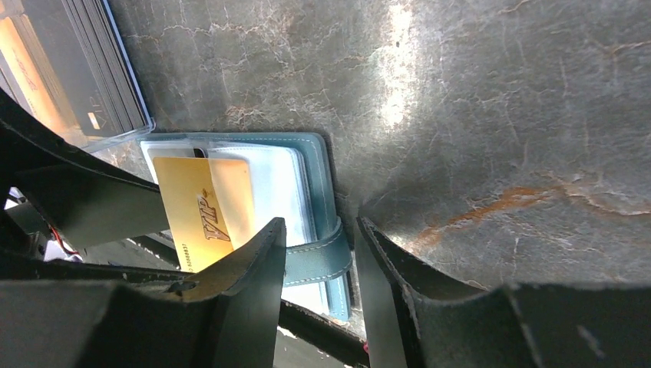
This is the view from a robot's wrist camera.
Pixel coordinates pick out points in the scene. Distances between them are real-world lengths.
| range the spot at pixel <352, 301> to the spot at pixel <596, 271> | 0.111 meters |
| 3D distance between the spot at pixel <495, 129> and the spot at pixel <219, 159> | 0.125 meters |
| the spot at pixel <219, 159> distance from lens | 0.169 meters |
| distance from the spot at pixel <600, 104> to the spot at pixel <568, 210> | 0.033 meters |
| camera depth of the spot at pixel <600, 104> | 0.087 meters |
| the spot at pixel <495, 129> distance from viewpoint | 0.104 meters |
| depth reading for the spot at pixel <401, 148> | 0.125 meters |
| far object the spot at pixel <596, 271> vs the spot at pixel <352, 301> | The spot at pixel <352, 301> |
